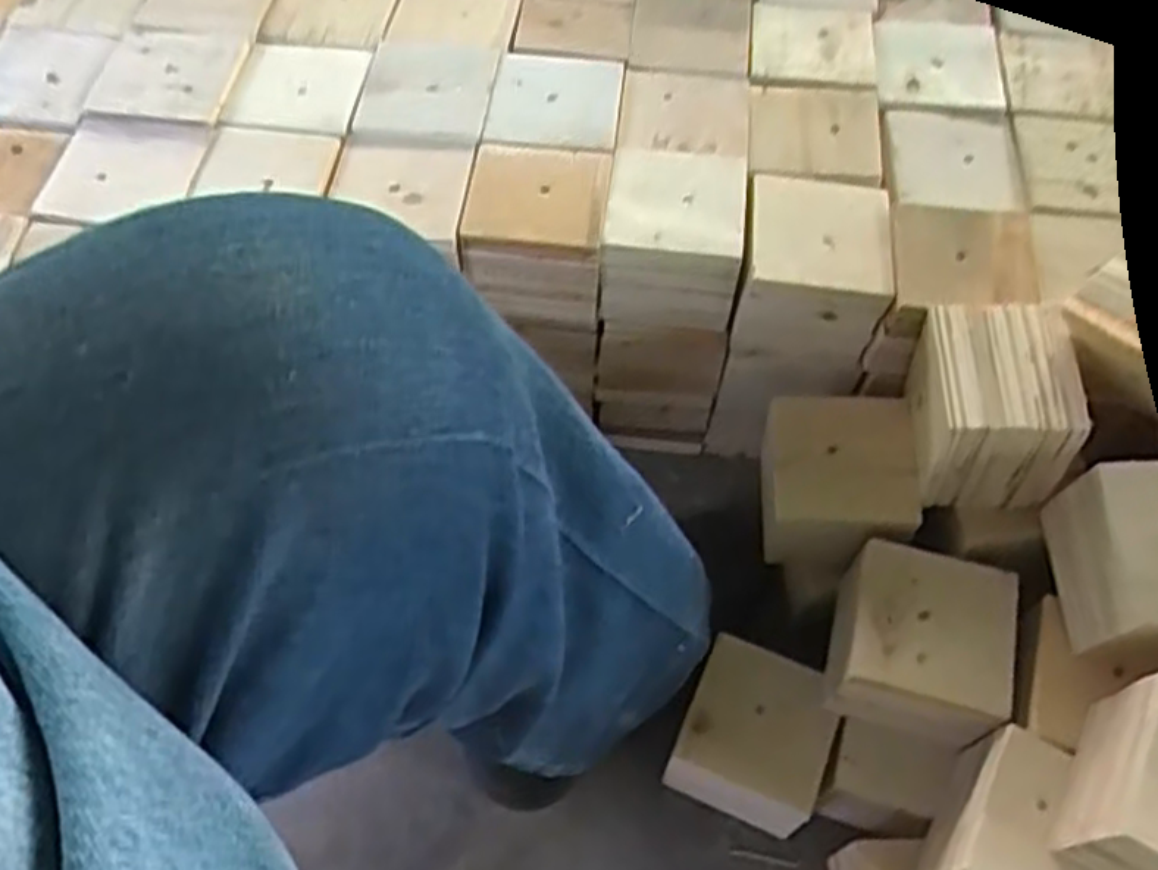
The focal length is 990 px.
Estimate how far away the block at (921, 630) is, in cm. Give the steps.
Edge pixels: (832, 625), (1014, 672)
Actual size ≈ 12.2 cm
Size in pixels = √((1014 − 832)² + (672 − 625)²) = 188 px
Distance = focal length × actual size / size in pixels = 990 × 12.2 / 188 = 64.2 cm
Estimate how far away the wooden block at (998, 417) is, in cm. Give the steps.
Edge pixels: (998, 304), (998, 508)
Actual size ≈ 13.3 cm
Size in pixels = 508 − 304 = 204 px
Distance = focal length × actual size / size in pixels = 990 × 13.3 / 204 = 64.5 cm
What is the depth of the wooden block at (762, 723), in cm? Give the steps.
Edge pixels: (791, 659), (728, 814)
Actual size ≈ 11.6 cm
Size in pixels = √((791 − 728)² + (814 − 659)²) = 167 px
Distance = focal length × actual size / size in pixels = 990 × 11.6 / 167 = 68.8 cm
